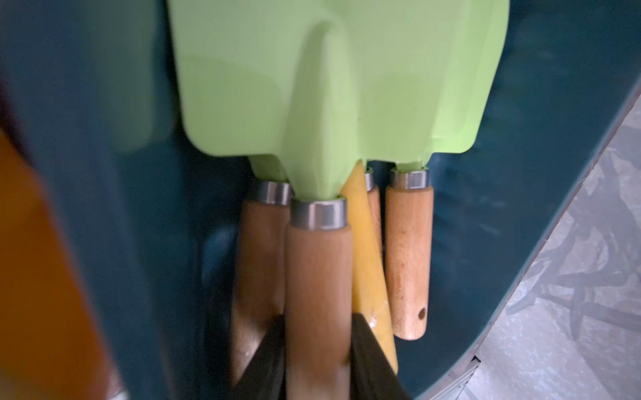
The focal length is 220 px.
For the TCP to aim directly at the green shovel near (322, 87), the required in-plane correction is 0.1 centimetres right and 8.6 centimetres up.
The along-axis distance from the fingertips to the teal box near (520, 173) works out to 4.7 centimetres.
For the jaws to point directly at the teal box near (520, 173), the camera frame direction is up.
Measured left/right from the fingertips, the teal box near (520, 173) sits 10.5 centimetres right.
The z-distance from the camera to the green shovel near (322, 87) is 6.2 centimetres.
